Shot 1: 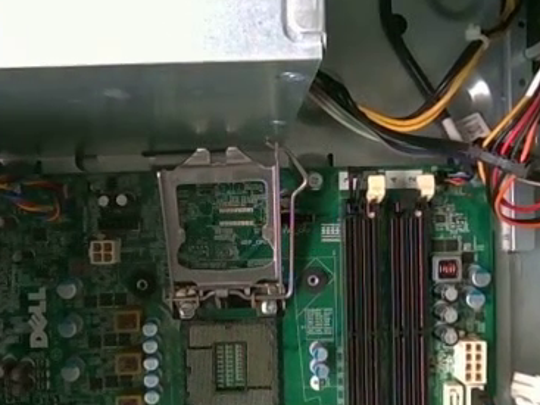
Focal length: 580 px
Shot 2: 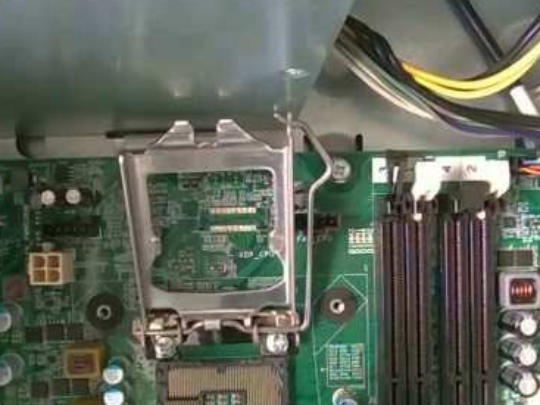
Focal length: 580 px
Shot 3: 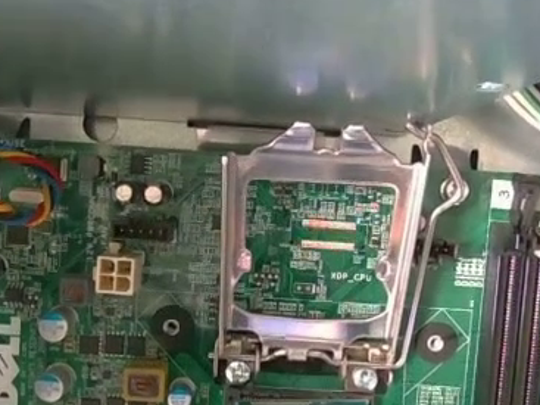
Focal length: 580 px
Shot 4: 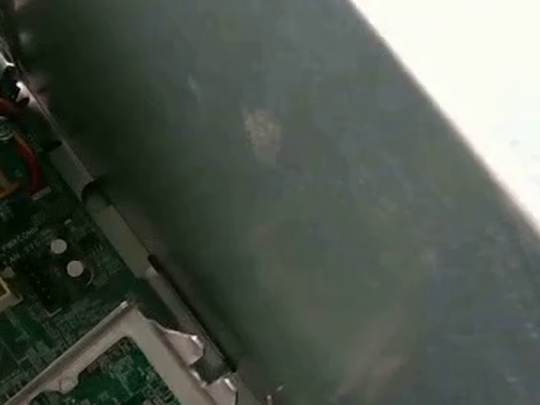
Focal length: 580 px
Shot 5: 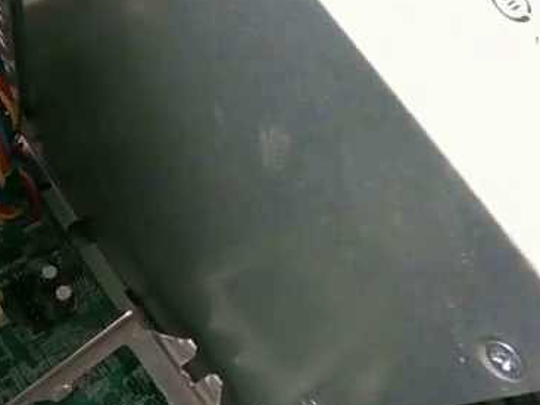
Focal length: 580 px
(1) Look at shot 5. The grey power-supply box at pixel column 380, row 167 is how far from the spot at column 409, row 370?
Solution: 34 millimeters
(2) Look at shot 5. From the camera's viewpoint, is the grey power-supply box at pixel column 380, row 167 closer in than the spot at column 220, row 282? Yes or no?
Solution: Yes
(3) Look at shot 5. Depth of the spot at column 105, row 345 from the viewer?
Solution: 159 millimeters
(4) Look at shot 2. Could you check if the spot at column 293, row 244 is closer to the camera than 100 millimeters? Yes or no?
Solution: No
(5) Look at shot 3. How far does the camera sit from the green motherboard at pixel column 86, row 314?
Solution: 160 millimeters
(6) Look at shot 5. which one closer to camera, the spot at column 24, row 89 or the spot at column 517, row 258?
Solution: The spot at column 517, row 258
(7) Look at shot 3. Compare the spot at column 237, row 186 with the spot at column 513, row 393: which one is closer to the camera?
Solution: The spot at column 237, row 186
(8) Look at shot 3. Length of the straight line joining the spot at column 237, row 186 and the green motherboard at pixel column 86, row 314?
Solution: 61 millimeters
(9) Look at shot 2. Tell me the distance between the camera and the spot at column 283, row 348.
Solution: 183 millimeters
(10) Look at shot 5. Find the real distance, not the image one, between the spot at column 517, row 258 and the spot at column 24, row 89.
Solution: 161 millimeters
